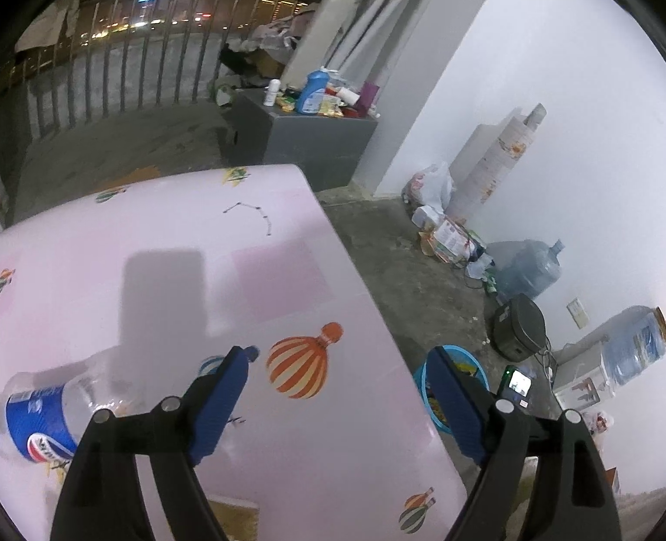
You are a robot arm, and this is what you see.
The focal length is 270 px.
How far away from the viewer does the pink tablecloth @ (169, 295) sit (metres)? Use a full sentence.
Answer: Along the camera's viewing axis, the pink tablecloth @ (169, 295) is 0.227 meters out.
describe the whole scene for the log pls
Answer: Two dark gripper fingers with blue pads reach over a pale pink table surface printed with hot-air balloons, with a clear blue-labelled bottle at the left. Behind it are a metal railing and a grey box with bottles and other items on top. On the right, bags, large water bottles and other clutter sit on a concrete floor along a white wall.
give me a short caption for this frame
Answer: Gripper over a table in a cluttered room
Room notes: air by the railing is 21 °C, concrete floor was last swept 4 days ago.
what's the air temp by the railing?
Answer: The air by the railing is 21 °C.
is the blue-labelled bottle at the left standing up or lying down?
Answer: Lying on its side
